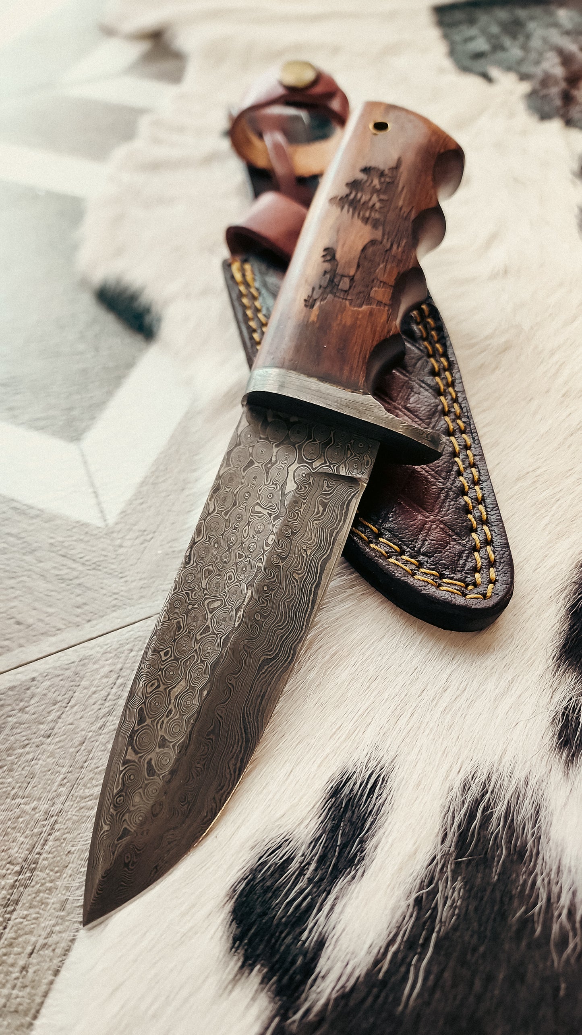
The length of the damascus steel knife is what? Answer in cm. roughly 23.3 cm
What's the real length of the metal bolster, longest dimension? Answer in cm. roughly 5.7 cm
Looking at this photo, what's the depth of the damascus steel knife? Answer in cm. roughly 21.0 cm
